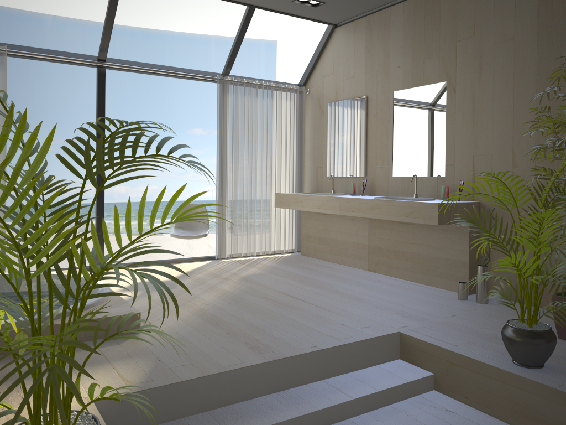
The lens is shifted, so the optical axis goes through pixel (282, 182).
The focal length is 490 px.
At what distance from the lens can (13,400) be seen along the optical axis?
6.80ft

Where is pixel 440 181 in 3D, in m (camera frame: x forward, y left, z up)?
(4.47, -1.44, 0.02)

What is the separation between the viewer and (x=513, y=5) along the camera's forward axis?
12.8ft

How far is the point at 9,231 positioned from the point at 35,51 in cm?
405

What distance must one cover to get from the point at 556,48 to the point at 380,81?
1.82 metres

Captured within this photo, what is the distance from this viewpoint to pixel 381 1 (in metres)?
4.96

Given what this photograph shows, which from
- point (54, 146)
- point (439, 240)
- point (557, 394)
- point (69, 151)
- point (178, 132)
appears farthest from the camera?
point (178, 132)

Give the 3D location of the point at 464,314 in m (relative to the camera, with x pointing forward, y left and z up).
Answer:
(3.50, -1.30, -0.93)

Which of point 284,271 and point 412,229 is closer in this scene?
point 412,229

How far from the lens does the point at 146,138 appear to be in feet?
49.9

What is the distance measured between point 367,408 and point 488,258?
1.81m

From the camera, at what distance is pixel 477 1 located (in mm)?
4160

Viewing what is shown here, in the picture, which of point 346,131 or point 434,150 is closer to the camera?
point 434,150

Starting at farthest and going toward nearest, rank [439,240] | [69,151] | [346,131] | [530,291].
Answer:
[346,131], [439,240], [530,291], [69,151]

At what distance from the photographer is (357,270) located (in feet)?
16.8

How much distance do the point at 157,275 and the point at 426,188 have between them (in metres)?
2.70

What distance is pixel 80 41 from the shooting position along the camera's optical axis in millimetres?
14398

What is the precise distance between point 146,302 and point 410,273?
94.5 inches

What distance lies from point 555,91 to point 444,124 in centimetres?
164

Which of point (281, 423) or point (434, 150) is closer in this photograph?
point (281, 423)

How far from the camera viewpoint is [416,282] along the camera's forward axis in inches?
178

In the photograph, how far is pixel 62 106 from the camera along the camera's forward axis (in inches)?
558

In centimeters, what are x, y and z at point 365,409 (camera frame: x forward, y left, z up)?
(255, -43, -118)
